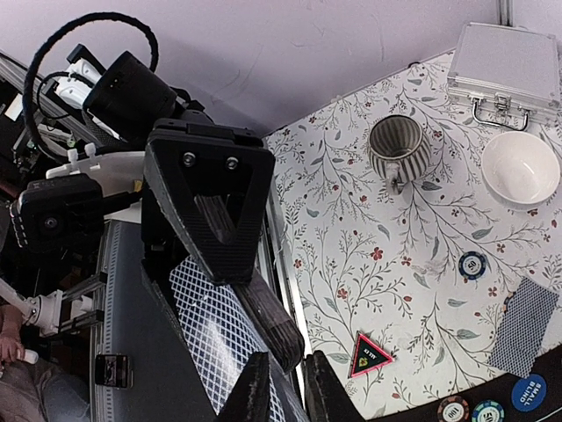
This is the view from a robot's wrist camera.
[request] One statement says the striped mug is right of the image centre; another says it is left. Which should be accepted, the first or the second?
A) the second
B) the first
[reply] B
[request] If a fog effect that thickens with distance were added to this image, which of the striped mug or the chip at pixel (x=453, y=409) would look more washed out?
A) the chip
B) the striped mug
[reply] B
